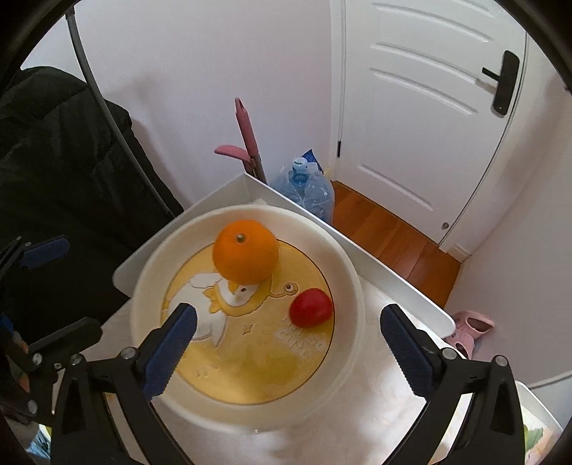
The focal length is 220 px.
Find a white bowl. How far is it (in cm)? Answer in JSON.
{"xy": [343, 257], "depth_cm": 17.4}
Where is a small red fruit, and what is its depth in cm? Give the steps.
Pixel: (309, 307)
Edges: (290, 318), (331, 298)
Apparent span = √((331 - 290)² + (318 - 298)²) = 46 px
Actual span ≈ 3.5 cm
Distance from the camera = focal length · actual span / apparent span = 220 · 3.5 / 46 = 16.7 cm
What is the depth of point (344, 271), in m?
0.17
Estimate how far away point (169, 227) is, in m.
0.20
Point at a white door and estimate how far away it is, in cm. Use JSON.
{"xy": [421, 118], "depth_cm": 67.4}
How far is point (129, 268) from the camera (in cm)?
18.6
